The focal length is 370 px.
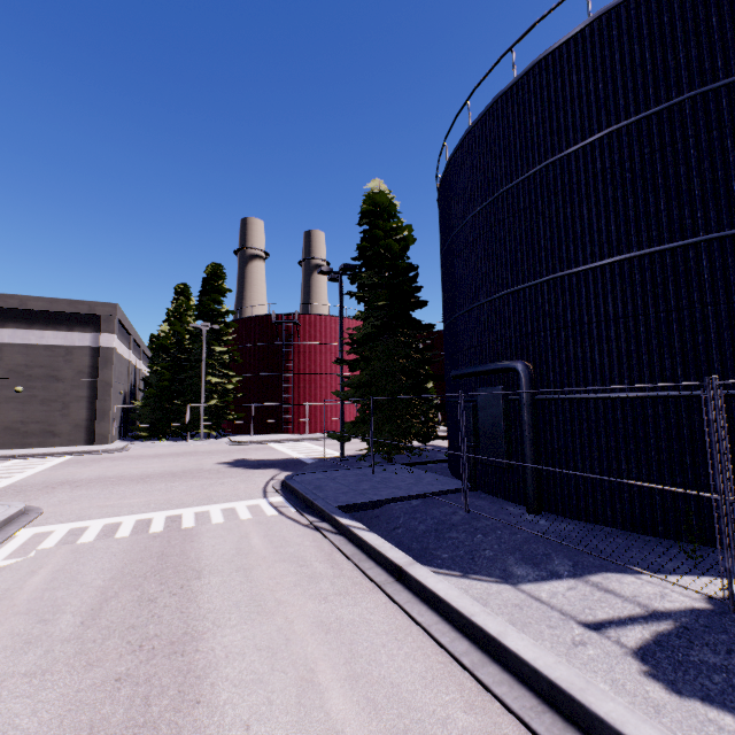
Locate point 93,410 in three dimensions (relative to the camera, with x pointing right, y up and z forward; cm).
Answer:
(-2071, -326, 2778)

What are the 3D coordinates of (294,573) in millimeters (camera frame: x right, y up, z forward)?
(-1300, -3675, 6551)

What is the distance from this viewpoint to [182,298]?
38.8 metres

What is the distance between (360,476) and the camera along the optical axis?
45.8ft

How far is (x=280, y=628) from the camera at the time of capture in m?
4.94

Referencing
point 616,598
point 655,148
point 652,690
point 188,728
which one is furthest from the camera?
point 655,148

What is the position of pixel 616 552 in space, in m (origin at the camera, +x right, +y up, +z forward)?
(4.66, -3.48, 6.89)

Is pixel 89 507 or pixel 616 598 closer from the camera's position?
pixel 616 598

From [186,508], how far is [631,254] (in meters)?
13.4

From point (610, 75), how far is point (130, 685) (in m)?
14.1

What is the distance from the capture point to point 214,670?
4.19m

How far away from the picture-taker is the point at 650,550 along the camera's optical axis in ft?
22.9

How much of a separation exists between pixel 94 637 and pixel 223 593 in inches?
65.7

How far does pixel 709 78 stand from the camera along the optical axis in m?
7.54

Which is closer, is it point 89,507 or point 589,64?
point 589,64

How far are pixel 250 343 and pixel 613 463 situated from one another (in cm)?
3505

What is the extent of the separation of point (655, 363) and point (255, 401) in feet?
113

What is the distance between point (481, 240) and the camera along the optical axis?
39.1 ft

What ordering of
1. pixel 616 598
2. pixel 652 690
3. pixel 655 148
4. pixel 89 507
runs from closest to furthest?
pixel 652 690 < pixel 616 598 < pixel 655 148 < pixel 89 507

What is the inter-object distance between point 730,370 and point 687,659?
536 cm

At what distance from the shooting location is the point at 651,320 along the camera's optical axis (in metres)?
7.89

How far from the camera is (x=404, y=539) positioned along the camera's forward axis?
8422 millimetres

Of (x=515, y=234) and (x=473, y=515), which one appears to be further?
(x=515, y=234)
